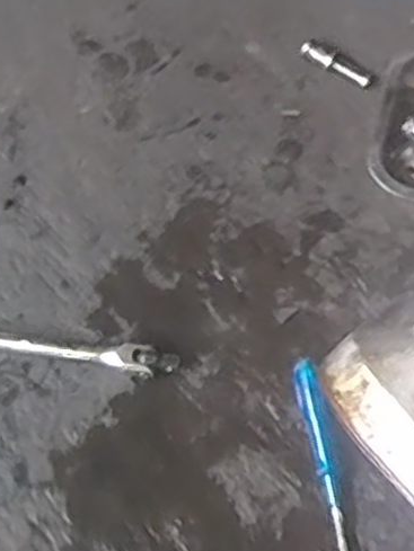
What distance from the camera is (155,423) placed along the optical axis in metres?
0.720

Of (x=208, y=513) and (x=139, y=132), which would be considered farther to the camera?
(x=139, y=132)

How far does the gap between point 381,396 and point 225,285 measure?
0.592 meters

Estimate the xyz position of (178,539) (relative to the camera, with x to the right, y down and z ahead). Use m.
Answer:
(-0.024, 0.221, 0.677)

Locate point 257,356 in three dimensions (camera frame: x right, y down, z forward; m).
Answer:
(0.045, 0.074, 0.751)

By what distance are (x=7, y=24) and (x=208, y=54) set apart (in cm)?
22.4

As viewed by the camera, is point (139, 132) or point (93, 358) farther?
point (139, 132)

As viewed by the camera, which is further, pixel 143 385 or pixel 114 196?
pixel 114 196

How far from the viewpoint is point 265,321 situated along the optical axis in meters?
0.765

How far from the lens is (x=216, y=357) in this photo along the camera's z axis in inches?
29.49

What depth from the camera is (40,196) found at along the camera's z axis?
31.97 inches

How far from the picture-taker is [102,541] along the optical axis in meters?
0.676

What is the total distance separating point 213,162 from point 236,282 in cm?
12.7

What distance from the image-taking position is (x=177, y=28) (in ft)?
2.979

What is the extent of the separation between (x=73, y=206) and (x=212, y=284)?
0.517 ft

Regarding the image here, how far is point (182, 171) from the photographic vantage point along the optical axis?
0.827 m

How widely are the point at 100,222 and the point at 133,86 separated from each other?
0.163m

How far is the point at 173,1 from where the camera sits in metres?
0.925

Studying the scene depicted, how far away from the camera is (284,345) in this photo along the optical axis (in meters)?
0.755

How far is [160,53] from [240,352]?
347 millimetres

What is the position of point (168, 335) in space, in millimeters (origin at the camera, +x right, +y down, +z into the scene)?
(-36, 56, 757)
